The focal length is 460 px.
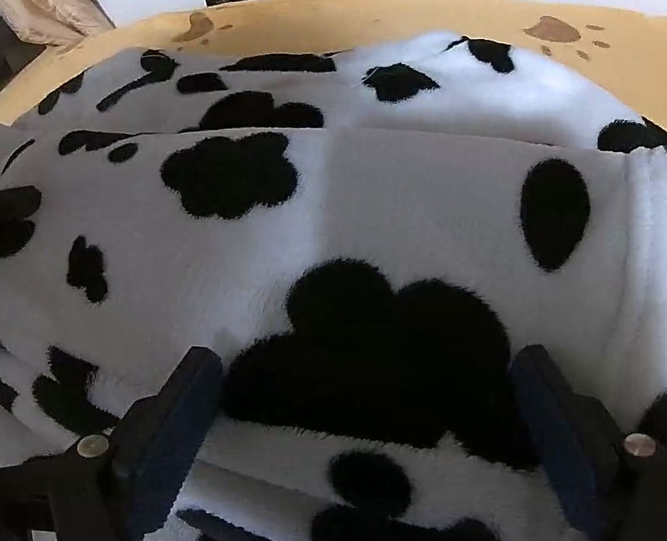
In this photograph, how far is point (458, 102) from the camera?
190mm

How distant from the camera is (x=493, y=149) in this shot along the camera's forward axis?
0.465ft

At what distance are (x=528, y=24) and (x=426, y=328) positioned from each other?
0.250 metres

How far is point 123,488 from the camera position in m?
0.070

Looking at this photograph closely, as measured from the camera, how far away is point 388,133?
155mm

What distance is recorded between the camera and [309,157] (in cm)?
15.6

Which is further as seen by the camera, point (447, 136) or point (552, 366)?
point (447, 136)

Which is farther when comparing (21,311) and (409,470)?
(21,311)

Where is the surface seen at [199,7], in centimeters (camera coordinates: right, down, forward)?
(-14.4, -26.9, 40.2)

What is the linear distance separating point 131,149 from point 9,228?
0.240 feet

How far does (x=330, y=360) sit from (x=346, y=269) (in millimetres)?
29

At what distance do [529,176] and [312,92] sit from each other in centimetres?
12.6

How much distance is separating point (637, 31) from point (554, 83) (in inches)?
5.53

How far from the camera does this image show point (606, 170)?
125 mm

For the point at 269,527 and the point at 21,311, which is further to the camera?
the point at 21,311

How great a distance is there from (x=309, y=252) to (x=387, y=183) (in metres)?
0.034

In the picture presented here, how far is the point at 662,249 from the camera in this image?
0.103m

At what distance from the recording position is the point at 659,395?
0.291 ft

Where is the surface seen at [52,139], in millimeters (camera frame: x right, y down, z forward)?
(-166, -72, 222)

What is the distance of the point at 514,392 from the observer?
0.339ft

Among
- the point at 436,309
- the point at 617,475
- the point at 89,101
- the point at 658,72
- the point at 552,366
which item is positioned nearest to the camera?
the point at 617,475

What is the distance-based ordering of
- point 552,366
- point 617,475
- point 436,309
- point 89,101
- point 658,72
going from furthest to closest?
point 89,101, point 658,72, point 436,309, point 552,366, point 617,475

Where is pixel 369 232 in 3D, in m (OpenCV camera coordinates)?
(0.011, -0.011, 0.138)
